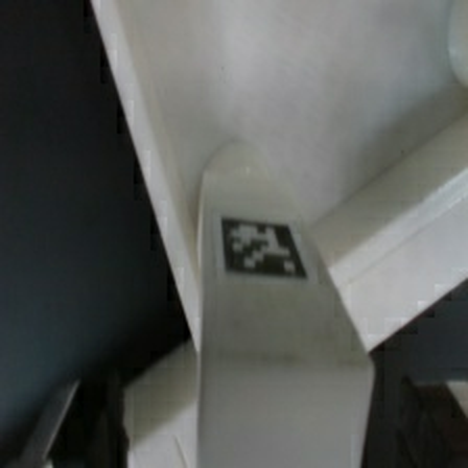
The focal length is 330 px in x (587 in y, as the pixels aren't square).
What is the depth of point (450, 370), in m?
0.180
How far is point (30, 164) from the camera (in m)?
0.136
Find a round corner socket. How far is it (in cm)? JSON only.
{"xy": [454, 40], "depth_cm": 13.8}
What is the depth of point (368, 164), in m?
0.149
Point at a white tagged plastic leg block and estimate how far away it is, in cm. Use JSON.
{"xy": [287, 377], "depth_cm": 5.9}
